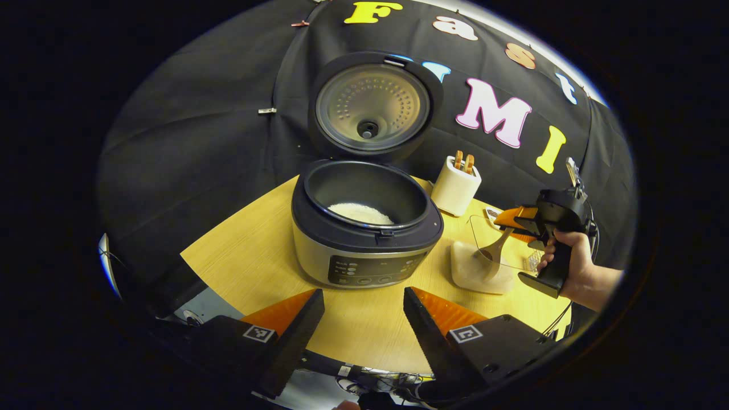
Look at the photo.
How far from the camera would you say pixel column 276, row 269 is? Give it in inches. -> 10.9 inches
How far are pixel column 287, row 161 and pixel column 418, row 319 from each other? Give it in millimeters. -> 942 millimeters
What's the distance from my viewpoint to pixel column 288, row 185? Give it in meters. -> 0.512 meters
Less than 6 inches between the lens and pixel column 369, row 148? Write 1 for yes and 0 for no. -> 0
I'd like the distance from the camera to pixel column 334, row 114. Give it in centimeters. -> 28.2 centimeters
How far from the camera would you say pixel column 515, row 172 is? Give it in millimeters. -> 645 millimeters
